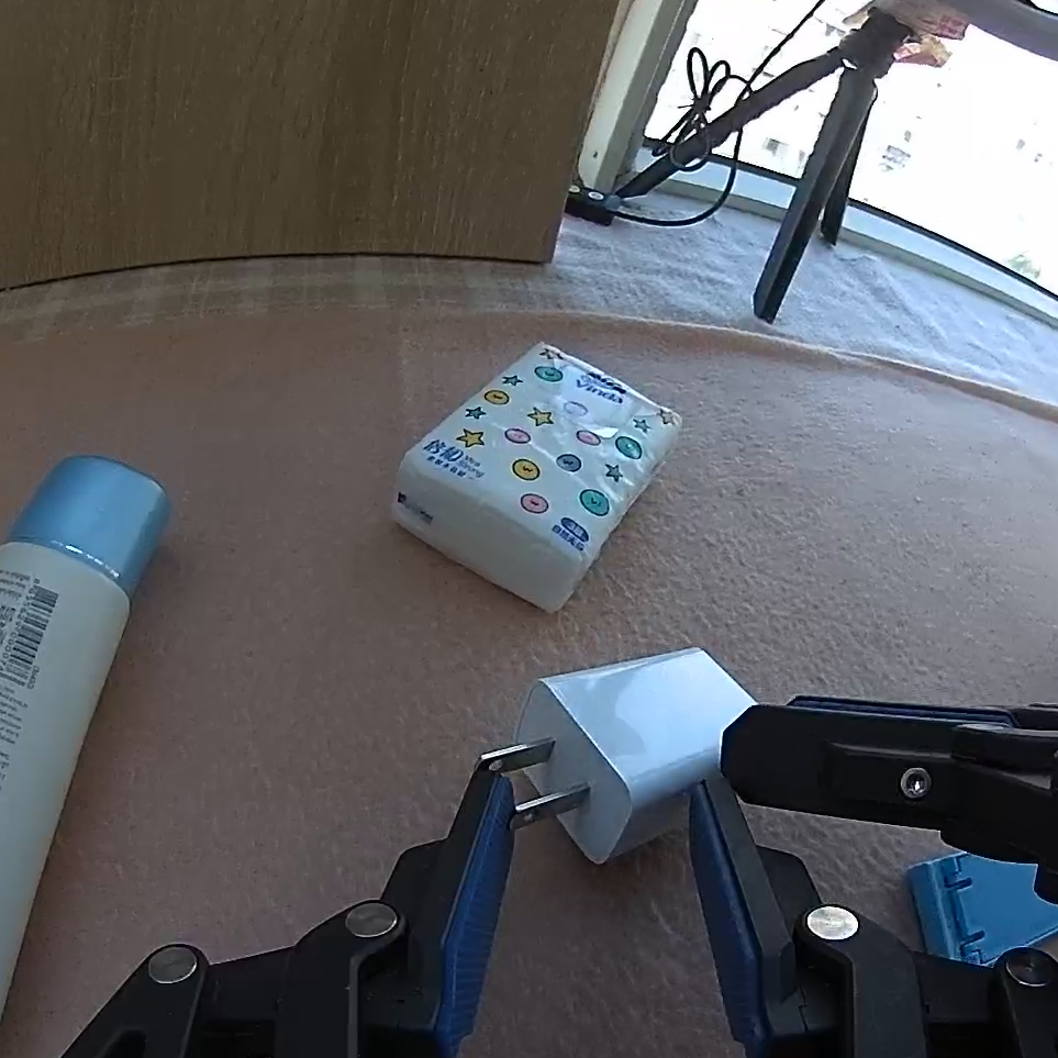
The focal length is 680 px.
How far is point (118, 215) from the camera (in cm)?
19.1
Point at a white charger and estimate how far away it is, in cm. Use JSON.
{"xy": [625, 738], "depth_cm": 12.4}
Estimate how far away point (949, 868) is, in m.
0.164
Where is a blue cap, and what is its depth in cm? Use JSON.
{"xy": [100, 511], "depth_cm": 12.4}
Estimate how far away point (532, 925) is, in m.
0.133
